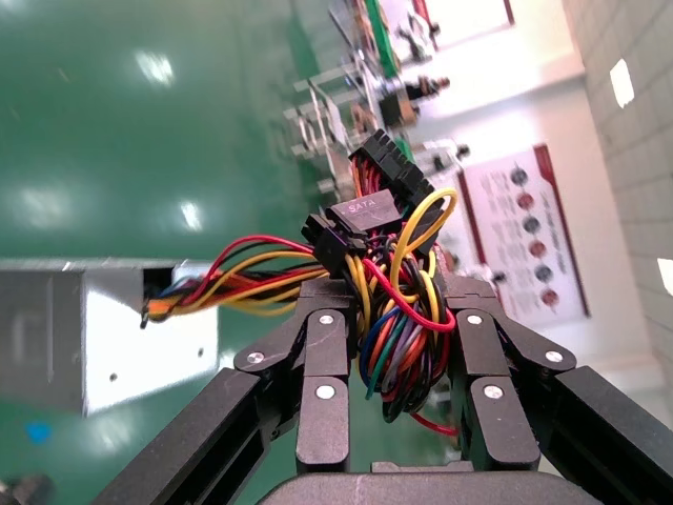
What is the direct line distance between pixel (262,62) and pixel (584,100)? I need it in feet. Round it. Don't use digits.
Fifteen feet.
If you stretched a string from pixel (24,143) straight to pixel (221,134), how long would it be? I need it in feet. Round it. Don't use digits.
Four feet.
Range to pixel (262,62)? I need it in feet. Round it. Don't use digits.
Eleven feet.
